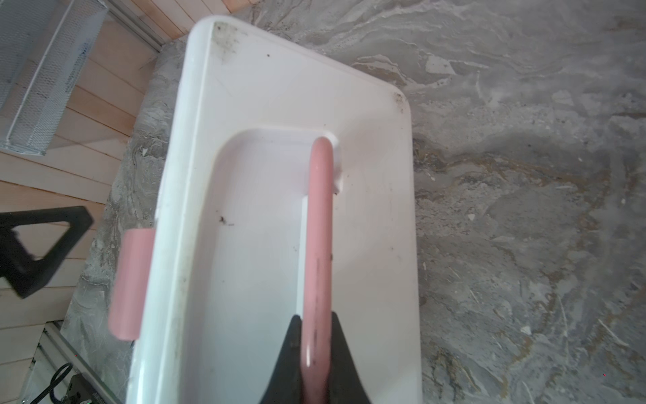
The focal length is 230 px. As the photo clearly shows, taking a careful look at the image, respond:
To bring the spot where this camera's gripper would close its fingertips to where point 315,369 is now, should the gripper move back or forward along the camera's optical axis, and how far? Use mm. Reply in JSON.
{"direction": "back", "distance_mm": 32}

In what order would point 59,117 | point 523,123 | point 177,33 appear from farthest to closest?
point 177,33
point 59,117
point 523,123

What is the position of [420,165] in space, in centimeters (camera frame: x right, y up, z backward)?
(11.8, 3.2, -23.6)

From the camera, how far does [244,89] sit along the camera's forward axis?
0.100 m

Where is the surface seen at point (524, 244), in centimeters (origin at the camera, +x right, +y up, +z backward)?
(17.7, -3.6, -18.3)

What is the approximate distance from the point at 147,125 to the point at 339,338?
2.140ft

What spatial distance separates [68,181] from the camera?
1.798 feet

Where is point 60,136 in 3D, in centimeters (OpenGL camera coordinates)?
(-58.5, 13.7, -53.2)

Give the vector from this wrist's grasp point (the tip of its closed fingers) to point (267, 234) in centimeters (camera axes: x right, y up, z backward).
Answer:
(-1.7, 3.6, -0.5)

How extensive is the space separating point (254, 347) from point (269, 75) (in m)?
0.111

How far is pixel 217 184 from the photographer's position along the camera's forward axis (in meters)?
0.090

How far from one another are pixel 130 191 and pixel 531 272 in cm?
66.4

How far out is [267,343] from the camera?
92 mm

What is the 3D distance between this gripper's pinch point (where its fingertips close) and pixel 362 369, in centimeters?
4.8

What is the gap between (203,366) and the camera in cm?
8.2

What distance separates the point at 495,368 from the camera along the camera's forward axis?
0.173 meters

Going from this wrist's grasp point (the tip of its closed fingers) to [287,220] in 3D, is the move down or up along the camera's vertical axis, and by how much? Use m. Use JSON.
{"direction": "up", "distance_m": 0.041}

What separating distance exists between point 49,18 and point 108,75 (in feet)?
0.445

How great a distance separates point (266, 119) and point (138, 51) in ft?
2.648

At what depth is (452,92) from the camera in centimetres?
24.0

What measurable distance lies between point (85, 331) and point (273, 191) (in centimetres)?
60.2

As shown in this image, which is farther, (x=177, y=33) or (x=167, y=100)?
(x=177, y=33)

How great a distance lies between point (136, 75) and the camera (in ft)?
2.133

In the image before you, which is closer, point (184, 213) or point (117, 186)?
point (184, 213)

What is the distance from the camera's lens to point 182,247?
0.286 ft

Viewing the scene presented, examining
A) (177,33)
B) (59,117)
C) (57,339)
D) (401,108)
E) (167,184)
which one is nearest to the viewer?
(167,184)

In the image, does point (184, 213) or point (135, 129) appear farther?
point (135, 129)
